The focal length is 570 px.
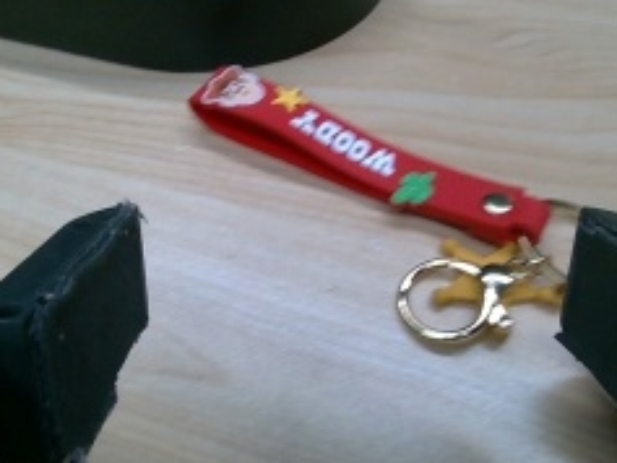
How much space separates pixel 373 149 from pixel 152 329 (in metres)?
0.078

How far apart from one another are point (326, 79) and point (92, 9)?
8.1cm

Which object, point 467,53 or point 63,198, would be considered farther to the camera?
point 467,53

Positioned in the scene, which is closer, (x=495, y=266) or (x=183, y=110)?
(x=495, y=266)

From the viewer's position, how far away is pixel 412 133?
0.179 metres

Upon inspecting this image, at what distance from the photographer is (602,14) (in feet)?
0.715

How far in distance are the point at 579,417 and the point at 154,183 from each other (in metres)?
0.126

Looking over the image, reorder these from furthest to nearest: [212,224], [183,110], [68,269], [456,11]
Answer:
[456,11] > [183,110] > [212,224] > [68,269]

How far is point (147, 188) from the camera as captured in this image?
0.546 feet

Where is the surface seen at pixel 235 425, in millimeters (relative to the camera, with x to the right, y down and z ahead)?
(-16, 43, 125)

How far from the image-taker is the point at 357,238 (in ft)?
0.509

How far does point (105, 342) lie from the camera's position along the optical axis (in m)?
0.083

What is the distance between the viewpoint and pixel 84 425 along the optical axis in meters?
0.076

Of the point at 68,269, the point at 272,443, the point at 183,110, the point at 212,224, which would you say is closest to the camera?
the point at 68,269

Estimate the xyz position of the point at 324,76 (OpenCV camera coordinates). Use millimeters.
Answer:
(5, -54, 196)

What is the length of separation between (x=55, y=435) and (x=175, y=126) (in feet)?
0.422

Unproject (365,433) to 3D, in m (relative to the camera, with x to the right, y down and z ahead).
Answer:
(0.012, 0.044, 0.124)

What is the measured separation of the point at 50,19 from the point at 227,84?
2.99 inches

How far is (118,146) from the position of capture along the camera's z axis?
17.7cm

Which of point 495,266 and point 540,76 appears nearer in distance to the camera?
point 495,266

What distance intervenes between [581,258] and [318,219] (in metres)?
0.080

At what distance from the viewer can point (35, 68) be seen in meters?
0.200

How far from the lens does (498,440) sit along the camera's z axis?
0.123m
